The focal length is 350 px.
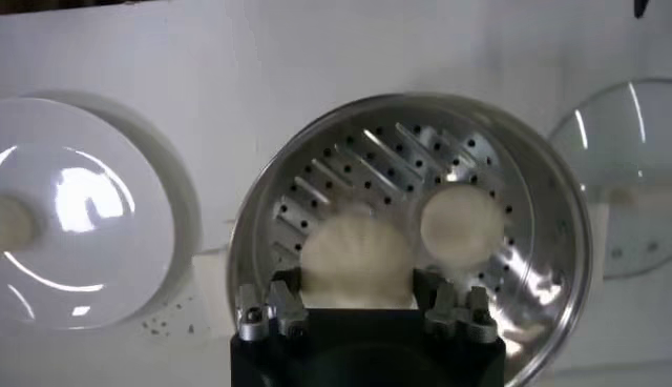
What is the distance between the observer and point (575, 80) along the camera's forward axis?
0.465 m

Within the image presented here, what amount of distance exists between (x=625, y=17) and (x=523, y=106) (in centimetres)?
16.6

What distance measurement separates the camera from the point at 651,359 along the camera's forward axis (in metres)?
0.575

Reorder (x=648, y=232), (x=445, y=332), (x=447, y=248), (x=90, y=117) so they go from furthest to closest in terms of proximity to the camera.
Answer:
(x=648, y=232) > (x=90, y=117) > (x=447, y=248) > (x=445, y=332)

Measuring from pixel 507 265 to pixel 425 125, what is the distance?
16.7 centimetres

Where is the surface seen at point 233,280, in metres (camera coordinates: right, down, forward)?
(-0.085, 0.066, 0.279)

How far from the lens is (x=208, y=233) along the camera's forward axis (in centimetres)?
48.9

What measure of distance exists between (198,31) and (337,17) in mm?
173

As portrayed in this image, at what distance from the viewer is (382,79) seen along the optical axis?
45.4 centimetres

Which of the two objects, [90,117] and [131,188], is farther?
[131,188]

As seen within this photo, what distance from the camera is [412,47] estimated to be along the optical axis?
0.447m

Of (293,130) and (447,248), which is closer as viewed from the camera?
(447,248)

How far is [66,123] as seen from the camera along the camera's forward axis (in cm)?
43.1

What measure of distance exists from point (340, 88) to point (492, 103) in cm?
20.6

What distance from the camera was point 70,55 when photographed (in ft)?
1.403

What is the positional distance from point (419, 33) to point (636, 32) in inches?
11.37

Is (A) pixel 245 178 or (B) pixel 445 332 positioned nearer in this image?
(B) pixel 445 332

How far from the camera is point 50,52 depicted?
42.6 centimetres

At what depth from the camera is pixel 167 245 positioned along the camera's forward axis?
1.543ft

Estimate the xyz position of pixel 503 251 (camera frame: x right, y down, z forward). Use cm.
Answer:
(16.6, 5.5, 35.1)

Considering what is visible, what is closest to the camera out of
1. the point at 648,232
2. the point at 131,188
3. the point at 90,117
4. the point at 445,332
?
the point at 445,332

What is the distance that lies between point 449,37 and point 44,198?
578 millimetres

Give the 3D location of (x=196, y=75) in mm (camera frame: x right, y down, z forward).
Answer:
(-182, -155, 441)
